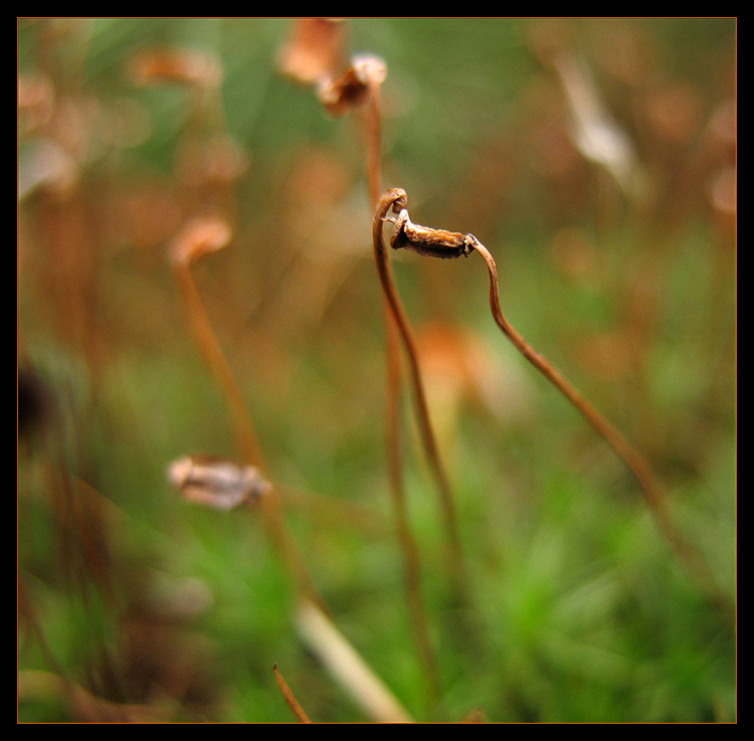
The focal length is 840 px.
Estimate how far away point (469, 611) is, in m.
0.051
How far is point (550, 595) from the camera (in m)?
0.051
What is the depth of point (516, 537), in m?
0.056
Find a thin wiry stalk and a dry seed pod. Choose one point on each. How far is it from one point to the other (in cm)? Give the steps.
Thin wiry stalk: at (395, 425), depth ≈ 4.1 cm
Dry seed pod: at (217, 482), depth ≈ 3.9 cm
Difference across the image ≈ 0.9 cm
Depth difference = 4.1 − 3.9 = 0.2 cm
Total distance = √(difference across the image² + depth difference²) = √(0.9² + 0.2²) = 0.9 cm
